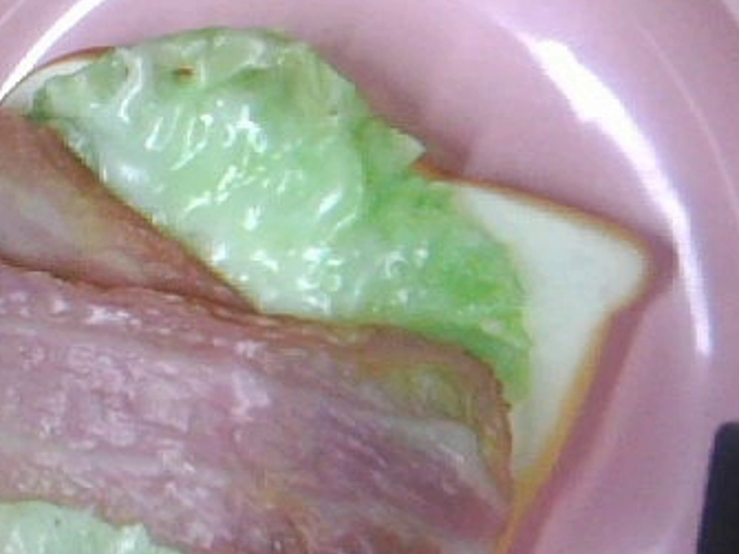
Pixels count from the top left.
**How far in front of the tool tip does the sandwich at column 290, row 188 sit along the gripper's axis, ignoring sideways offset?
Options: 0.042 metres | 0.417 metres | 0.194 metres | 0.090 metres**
0.090 metres

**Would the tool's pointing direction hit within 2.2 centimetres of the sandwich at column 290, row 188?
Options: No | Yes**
Yes

